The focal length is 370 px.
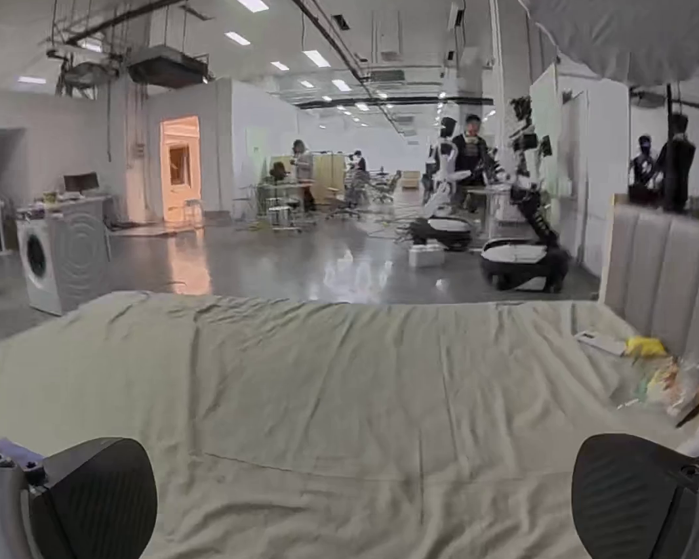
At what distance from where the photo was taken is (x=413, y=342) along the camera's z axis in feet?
3.11

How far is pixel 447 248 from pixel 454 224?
0.29 metres

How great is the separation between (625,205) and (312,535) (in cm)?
120.9

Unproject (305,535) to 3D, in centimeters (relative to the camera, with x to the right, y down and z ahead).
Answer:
(-5.9, 32.8, 40.5)

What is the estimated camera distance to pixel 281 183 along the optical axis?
6.34m

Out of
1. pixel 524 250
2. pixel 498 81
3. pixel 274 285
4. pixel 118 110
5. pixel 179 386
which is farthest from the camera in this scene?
pixel 118 110

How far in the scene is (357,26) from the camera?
6989mm

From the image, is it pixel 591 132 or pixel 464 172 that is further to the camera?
pixel 464 172

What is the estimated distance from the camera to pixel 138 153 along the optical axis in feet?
22.59

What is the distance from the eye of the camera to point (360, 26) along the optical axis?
6.97 m

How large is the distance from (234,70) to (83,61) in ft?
10.96

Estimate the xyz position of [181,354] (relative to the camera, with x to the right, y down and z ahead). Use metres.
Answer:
(-0.430, 0.194, 0.881)

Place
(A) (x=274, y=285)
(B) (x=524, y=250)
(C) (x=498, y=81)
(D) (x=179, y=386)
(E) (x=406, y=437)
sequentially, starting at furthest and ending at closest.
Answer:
(C) (x=498, y=81) → (A) (x=274, y=285) → (B) (x=524, y=250) → (D) (x=179, y=386) → (E) (x=406, y=437)

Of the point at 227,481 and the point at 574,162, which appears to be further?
the point at 574,162

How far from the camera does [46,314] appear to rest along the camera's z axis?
7.623ft

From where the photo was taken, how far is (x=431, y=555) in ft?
1.21

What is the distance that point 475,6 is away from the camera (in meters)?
5.59

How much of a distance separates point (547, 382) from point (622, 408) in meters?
0.17

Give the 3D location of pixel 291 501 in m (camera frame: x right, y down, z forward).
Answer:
(-0.083, 0.312, 0.461)

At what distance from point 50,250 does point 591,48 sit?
10.693 ft

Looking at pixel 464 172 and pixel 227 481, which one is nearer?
pixel 227 481

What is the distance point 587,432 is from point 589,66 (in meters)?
1.19

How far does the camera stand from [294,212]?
6.22 metres
